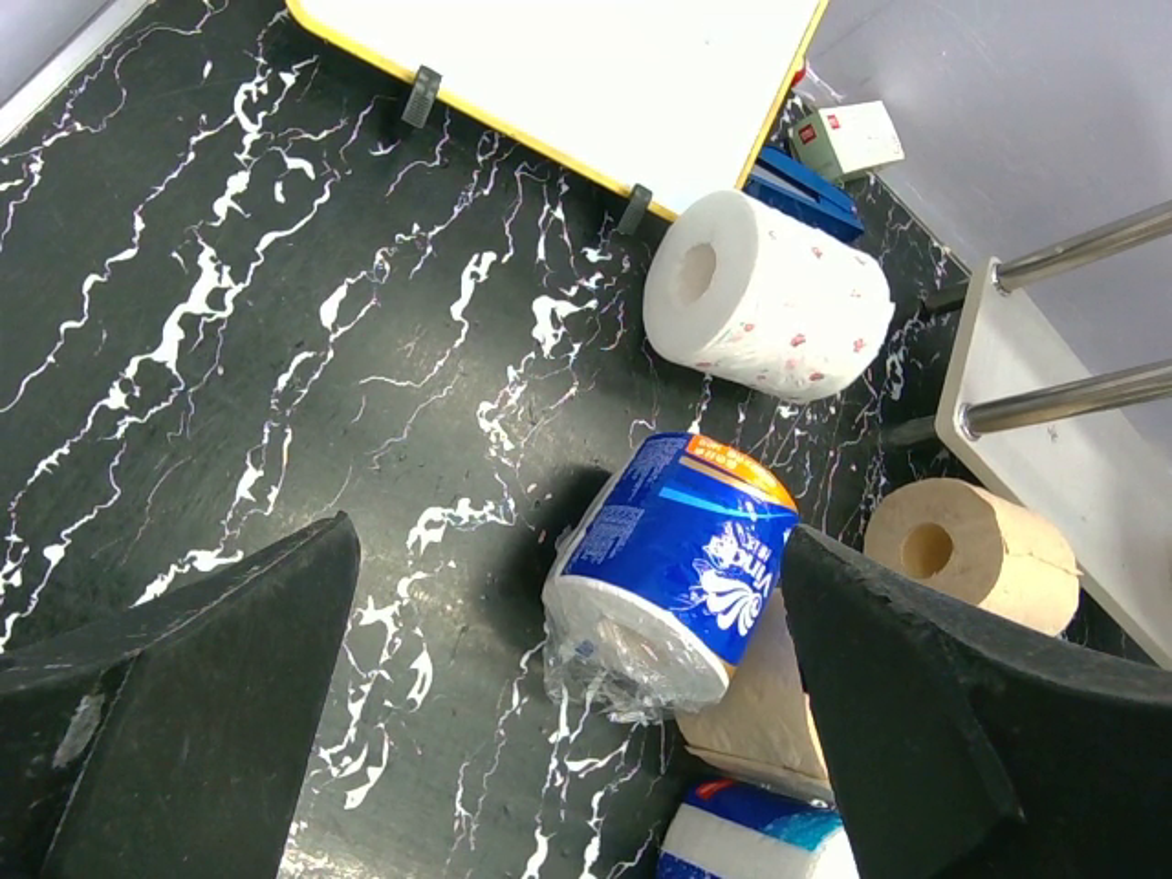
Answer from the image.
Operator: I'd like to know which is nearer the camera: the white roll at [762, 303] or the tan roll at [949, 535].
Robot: the white roll
